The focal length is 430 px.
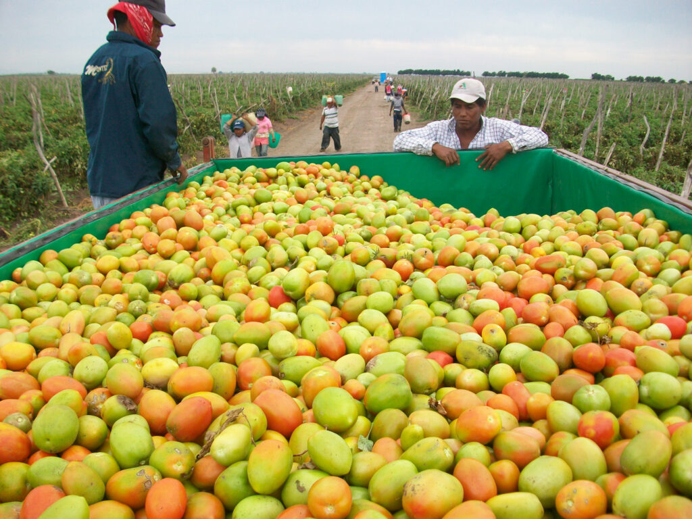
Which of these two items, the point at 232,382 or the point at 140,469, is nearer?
the point at 140,469

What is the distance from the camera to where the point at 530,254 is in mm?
3793

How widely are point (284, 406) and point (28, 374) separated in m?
1.59

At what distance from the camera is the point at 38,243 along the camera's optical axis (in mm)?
3740

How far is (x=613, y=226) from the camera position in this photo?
4.11 m

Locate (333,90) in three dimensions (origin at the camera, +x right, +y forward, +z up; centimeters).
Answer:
(-182, 6253, 2452)

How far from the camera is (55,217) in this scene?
11711 millimetres

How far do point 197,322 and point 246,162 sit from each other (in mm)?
4410

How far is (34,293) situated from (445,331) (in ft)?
9.88

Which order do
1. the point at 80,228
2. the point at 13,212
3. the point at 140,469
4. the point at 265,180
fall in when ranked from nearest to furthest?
the point at 140,469 → the point at 80,228 → the point at 265,180 → the point at 13,212

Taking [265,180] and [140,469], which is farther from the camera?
[265,180]

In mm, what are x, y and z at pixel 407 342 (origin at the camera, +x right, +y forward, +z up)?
(376, 2615, -503)

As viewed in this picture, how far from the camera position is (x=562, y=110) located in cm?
2528

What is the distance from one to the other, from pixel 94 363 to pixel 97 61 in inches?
152

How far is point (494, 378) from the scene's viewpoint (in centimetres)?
226

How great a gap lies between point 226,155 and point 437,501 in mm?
19980

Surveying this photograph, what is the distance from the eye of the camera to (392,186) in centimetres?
639

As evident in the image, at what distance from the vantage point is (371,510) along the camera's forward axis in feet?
4.87

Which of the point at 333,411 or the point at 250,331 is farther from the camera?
the point at 250,331

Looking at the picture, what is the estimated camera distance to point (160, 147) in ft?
16.3

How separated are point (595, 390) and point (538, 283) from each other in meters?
1.22

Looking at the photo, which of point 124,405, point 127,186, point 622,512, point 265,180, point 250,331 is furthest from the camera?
point 265,180

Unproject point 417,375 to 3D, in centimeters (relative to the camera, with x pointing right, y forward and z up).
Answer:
(36, 219, -59)
